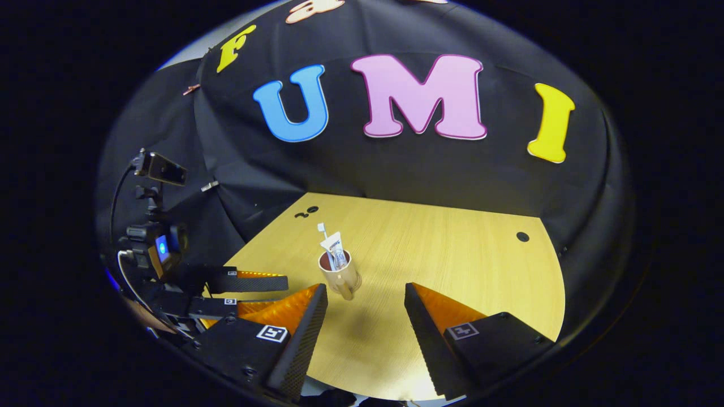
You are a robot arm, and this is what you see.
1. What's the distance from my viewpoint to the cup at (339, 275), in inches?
14.3 inches
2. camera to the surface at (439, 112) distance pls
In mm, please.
407 millimetres
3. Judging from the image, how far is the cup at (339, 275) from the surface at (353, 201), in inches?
19.1 inches
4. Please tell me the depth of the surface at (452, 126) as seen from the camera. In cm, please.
42.3 centimetres
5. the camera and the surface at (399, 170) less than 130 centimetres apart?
yep
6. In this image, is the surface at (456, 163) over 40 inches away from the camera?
nope
